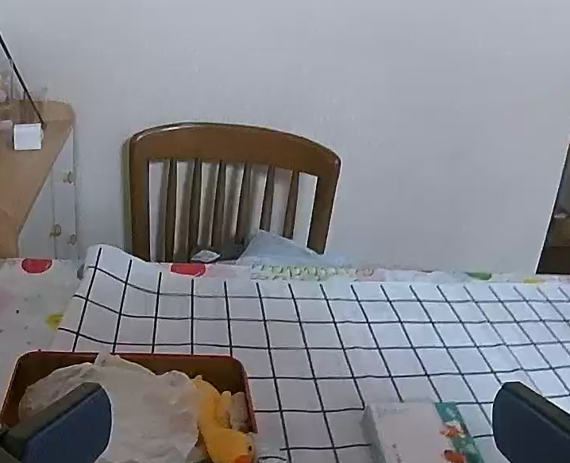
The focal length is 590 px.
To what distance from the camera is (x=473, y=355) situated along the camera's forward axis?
0.619m

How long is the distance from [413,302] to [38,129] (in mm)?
739

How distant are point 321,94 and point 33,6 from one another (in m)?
0.686

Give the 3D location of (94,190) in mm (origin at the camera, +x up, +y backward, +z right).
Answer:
(96, -1343, -446)

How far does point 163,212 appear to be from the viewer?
134.4 centimetres

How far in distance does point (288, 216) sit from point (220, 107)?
292 millimetres

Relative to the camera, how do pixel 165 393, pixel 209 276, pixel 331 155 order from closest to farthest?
pixel 165 393 → pixel 209 276 → pixel 331 155

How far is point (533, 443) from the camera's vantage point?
0.116 metres

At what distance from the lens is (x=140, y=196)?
51.45 inches

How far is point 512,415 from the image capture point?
12.9 centimetres

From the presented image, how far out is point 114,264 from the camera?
65.9 centimetres

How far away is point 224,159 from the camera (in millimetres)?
1282

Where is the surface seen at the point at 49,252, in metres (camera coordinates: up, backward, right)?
(-0.036, -0.998, -0.417)

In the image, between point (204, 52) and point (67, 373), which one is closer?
point (67, 373)

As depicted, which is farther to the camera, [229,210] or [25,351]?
[229,210]

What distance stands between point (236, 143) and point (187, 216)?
0.697ft

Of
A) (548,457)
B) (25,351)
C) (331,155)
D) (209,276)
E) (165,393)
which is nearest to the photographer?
(548,457)

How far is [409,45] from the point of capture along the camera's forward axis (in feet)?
4.429

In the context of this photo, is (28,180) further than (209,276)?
Yes

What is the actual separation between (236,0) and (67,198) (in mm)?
561

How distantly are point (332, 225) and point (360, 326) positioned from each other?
85.7 centimetres

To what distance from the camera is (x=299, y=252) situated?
4.182 ft

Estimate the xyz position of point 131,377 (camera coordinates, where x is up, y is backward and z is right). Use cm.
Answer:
(-10.4, -40.9, -11.1)
